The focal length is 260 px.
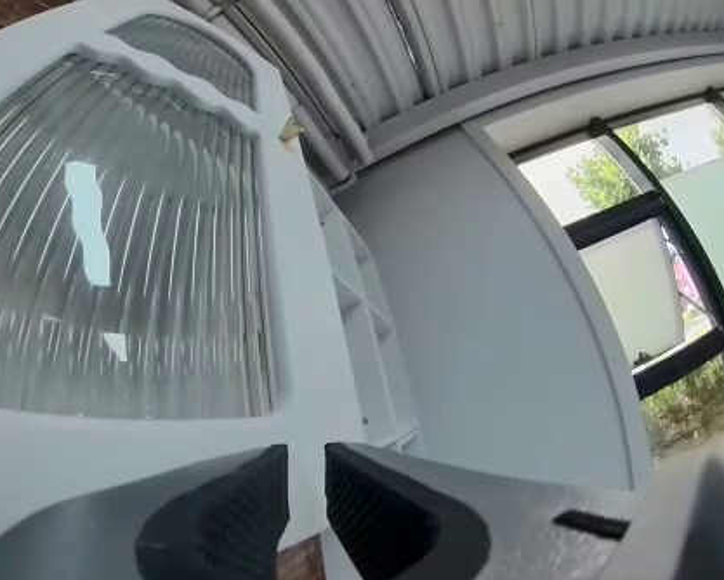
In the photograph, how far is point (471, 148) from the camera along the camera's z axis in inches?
56.54

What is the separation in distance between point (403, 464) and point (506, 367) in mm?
1110

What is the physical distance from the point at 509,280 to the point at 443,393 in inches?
21.93

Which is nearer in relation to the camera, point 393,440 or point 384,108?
point 393,440

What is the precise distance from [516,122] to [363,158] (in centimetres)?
101.9

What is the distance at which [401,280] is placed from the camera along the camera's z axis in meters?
1.280

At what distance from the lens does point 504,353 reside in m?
1.020

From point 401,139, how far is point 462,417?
1.500 metres

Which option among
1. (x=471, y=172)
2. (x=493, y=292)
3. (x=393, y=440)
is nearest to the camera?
(x=393, y=440)

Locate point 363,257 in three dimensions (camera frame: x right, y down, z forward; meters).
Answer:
(0.008, -0.124, 1.019)

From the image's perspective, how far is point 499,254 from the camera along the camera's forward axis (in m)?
1.176

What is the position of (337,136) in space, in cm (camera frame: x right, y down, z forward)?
(-11.5, -93.9, 150.4)

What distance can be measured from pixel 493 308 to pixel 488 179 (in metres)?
0.691

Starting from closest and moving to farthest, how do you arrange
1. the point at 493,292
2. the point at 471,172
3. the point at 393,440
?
the point at 393,440 → the point at 493,292 → the point at 471,172

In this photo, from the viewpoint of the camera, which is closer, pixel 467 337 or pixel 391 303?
pixel 467 337

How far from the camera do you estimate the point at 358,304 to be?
0.634 meters

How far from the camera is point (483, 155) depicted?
139.1 cm

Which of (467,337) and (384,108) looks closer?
(467,337)

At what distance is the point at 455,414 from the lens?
0.987m

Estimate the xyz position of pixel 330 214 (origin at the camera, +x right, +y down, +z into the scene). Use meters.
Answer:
(-0.088, -0.228, 0.778)

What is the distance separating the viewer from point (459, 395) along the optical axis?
101.2 cm

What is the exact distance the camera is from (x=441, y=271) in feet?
4.049

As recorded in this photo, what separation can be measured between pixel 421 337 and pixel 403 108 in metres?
1.405
